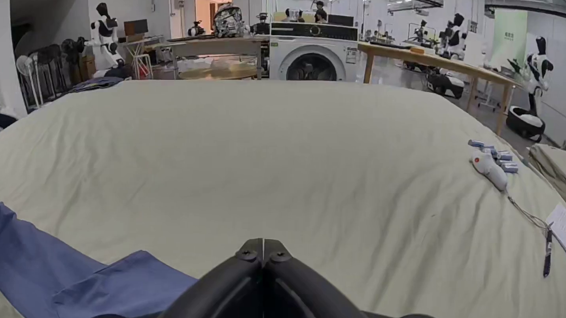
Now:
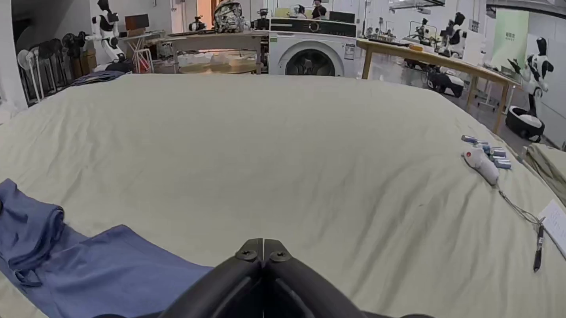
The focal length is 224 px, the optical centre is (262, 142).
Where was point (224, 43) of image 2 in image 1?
[223, 48]
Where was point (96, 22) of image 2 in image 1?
[95, 28]
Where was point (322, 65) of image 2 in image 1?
[323, 69]
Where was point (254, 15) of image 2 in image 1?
[253, 19]
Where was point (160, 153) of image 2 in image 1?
[163, 164]
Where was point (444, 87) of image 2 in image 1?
[444, 88]
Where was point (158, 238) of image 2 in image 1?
[164, 256]
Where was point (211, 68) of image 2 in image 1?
[211, 73]
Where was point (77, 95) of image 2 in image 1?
[75, 101]
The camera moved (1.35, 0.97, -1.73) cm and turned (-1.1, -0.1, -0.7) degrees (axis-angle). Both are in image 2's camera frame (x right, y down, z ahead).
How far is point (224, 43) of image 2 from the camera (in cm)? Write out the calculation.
Match in image 1: (223, 48)
Lens distortion: too large to triangulate
Depth ≈ 158.2 cm
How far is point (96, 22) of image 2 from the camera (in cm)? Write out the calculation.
Match in image 1: (95, 28)
Lens distortion: too large to triangulate
Depth ≈ 265.4 cm
